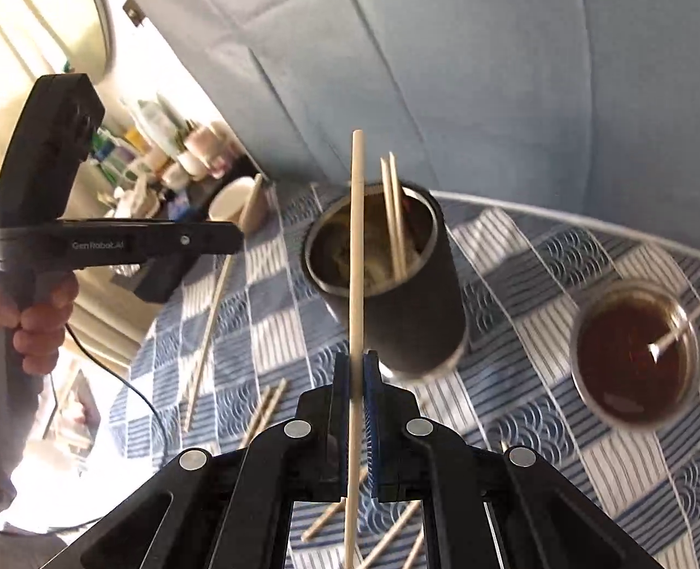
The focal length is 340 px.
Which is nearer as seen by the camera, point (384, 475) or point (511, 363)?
point (384, 475)

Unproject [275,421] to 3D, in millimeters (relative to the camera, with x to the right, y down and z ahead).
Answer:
(-84, 156, 353)

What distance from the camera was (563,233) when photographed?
0.333m

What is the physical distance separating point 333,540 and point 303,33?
53.2 centimetres

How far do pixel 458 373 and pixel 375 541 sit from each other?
0.184m

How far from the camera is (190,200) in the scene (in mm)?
610

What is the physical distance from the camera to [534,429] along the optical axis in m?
0.247

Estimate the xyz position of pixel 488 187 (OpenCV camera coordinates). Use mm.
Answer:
(172, -119, 379)

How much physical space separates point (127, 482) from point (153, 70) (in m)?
0.751

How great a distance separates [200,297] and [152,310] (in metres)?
0.676

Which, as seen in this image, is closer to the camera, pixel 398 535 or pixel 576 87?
pixel 576 87

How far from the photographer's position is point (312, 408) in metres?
0.091

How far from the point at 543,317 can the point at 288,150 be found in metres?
0.460

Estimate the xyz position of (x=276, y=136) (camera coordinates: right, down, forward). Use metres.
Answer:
(-0.121, -0.245, 0.511)

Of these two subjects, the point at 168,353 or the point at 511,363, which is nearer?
the point at 511,363

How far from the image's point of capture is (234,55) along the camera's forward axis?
375mm

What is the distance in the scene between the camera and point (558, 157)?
27.8 centimetres

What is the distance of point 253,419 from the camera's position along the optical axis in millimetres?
366

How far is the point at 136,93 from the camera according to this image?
548mm

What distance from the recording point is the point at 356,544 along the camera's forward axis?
246 millimetres

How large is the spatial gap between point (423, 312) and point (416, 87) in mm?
237

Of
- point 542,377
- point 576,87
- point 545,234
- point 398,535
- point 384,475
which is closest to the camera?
point 384,475

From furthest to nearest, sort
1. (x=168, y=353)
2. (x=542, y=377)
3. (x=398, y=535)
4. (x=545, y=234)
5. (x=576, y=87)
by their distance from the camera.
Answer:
(x=168, y=353), (x=545, y=234), (x=542, y=377), (x=398, y=535), (x=576, y=87)
